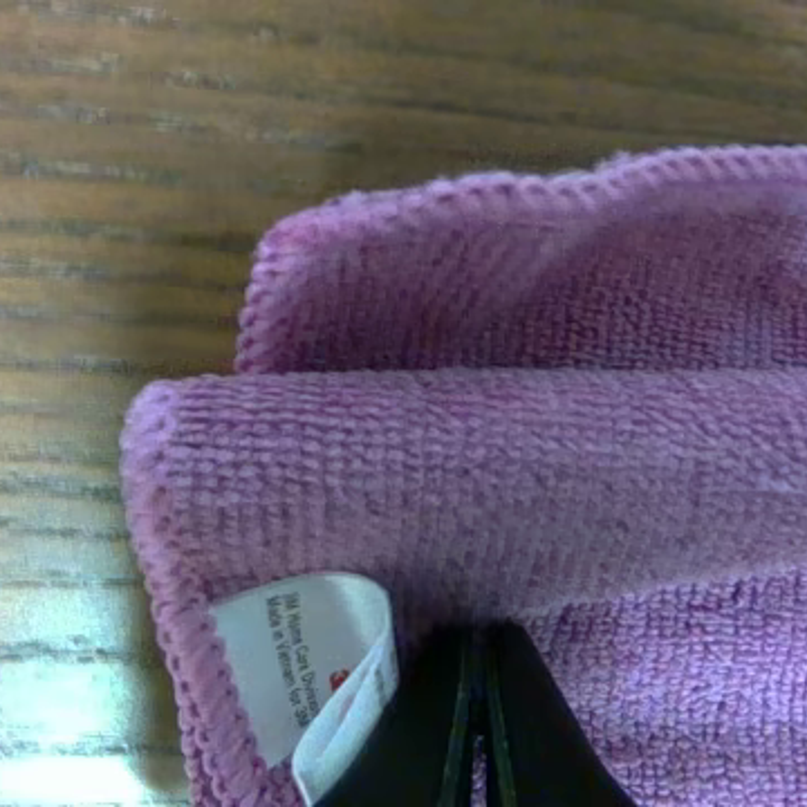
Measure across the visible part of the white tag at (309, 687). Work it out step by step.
Real size ≈ 1.8 cm
Edge pixels: (245, 709), (396, 658)
Apparent size = √((396 - 245)² + (709 - 658)²) = 159 px
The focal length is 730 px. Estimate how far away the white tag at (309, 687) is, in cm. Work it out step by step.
Depth = focal length · real size / apparent size = 730 · 1.8 / 159 = 8.3 cm
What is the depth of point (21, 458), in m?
0.09
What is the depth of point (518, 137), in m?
0.09
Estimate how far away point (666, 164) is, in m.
0.08
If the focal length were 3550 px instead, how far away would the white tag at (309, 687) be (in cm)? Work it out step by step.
Depth = focal length · real size / apparent size = 3550 · 1.8 / 159 = 40.2 cm
